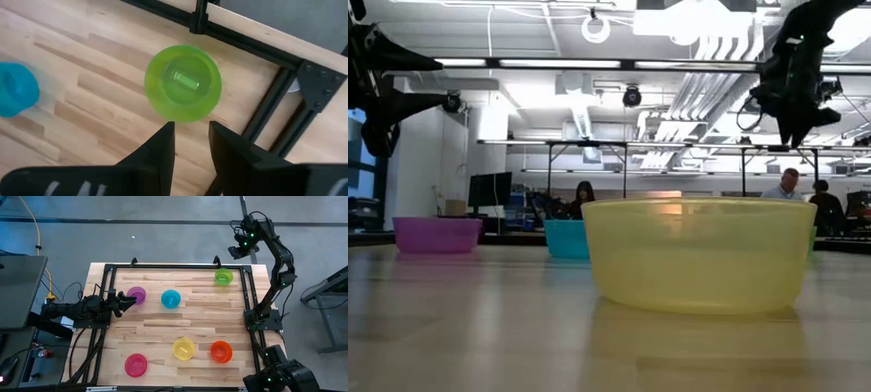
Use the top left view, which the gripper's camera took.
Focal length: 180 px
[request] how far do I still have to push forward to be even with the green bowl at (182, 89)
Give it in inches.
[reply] 8.2 in
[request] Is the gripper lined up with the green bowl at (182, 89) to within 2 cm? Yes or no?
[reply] No
